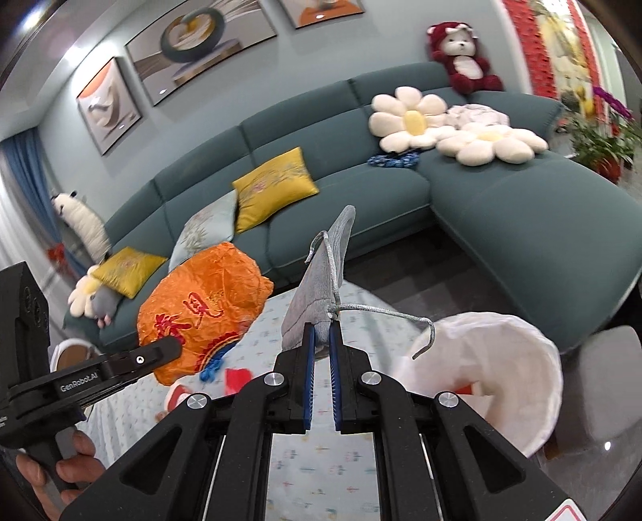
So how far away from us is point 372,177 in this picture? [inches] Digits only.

39.6

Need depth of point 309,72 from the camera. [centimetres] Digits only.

120.7

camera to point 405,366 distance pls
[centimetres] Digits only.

32.1

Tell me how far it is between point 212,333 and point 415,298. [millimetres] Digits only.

938

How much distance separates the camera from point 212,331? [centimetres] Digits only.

17.4

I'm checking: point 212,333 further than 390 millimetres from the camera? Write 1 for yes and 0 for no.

0

